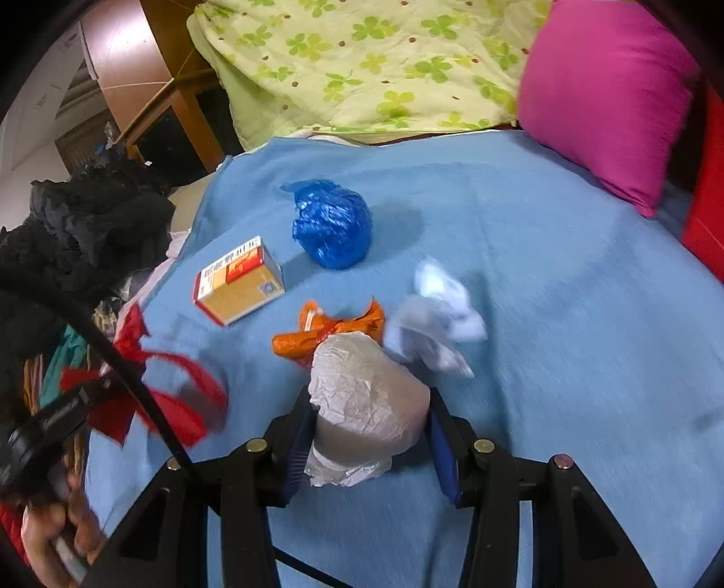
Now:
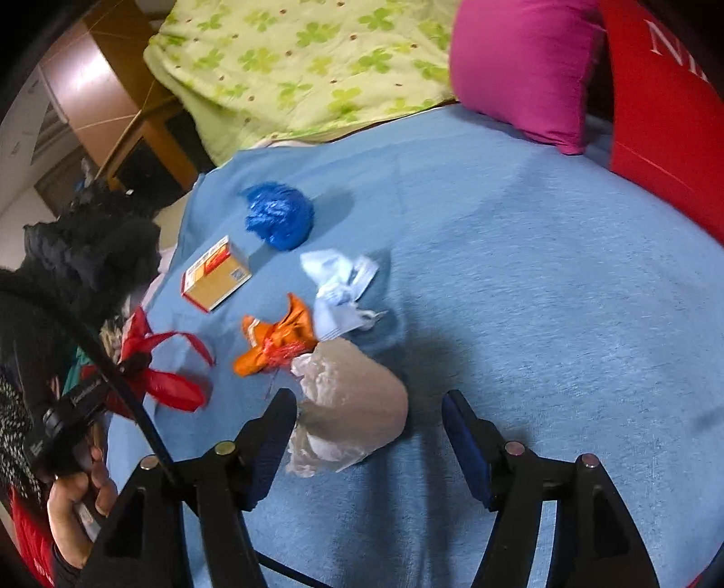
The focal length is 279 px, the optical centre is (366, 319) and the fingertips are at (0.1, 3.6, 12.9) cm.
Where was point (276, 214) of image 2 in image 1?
[335, 223]
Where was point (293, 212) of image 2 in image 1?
[356, 225]
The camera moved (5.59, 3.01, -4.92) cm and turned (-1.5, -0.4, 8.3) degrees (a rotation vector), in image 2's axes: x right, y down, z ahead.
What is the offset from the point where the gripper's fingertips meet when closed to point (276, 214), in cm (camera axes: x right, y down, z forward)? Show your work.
Match in image 1: (335, 223)
Lens distortion: too large to triangulate
Estimated depth ≈ 25.4 cm
Right of the camera ≈ -8.9 cm
Down from the camera ≈ -10.5 cm
From the fingertips = (right, down, depth) - fingertips = (-8.9, -10.5, 25.4) - (0.1, 3.6, 12.9) = (-9.0, -14.1, 12.5) cm
If I closed now, would that point be between the fingertips? no
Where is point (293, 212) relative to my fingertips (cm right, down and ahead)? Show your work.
Match in image 1: (356, 225)
Lens distortion: too large to triangulate
Estimated depth ≈ 26.0 cm
Right of the camera ≈ -7.3 cm
Down from the camera ≈ -10.8 cm
From the fingertips = (right, down, depth) - fingertips = (-7.3, -10.8, 26.0) - (0.1, 3.6, 12.9) = (-7.4, -14.4, 13.1) cm
If I closed now, would that point be between the fingertips? no
